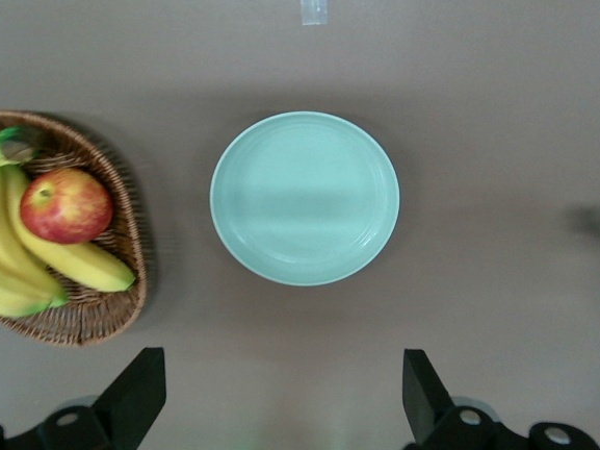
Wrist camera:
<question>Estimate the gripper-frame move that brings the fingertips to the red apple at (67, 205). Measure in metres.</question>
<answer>0.216 metres to the left, 0.043 metres up, 0.210 metres forward</answer>
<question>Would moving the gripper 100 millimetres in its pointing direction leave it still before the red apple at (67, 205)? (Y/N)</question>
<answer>Y</answer>
